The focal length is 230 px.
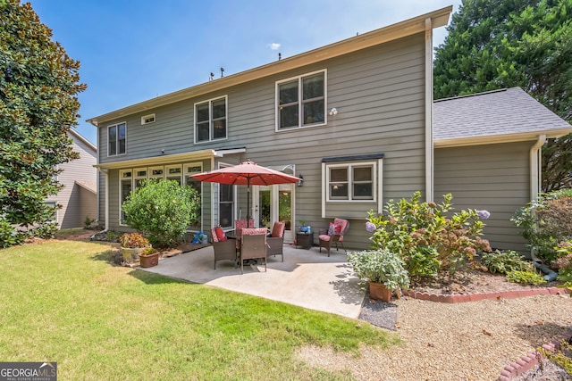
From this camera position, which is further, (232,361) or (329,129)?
(329,129)

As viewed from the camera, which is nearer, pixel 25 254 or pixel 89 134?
pixel 25 254

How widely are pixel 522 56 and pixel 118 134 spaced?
19769mm

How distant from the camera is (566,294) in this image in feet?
12.3

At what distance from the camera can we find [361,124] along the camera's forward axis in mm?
6551

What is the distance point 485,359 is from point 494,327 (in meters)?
0.79

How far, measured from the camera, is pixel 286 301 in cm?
356

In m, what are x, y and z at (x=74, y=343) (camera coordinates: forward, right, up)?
(2.54, -2.30, -1.67)

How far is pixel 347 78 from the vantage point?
6.73 metres

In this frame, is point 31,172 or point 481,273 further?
point 31,172

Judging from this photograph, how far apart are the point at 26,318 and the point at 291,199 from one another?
5.93 m

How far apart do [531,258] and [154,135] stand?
13432 millimetres

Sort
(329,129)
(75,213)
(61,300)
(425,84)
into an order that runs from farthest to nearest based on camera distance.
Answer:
(75,213) > (329,129) > (425,84) > (61,300)

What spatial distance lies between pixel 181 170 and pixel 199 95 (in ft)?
10.8

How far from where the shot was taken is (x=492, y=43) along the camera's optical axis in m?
12.5

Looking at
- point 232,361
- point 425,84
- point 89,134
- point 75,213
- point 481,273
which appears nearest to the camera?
point 232,361

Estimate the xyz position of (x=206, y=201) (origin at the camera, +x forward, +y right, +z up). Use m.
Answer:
(7.65, -2.60, -0.35)

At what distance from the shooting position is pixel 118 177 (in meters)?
9.88

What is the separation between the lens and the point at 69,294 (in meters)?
3.82

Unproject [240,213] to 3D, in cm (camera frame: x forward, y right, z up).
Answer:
(830, -161, -83)

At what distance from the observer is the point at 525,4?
490 inches

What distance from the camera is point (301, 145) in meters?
7.35

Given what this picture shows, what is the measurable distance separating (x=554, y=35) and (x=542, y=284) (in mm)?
12255
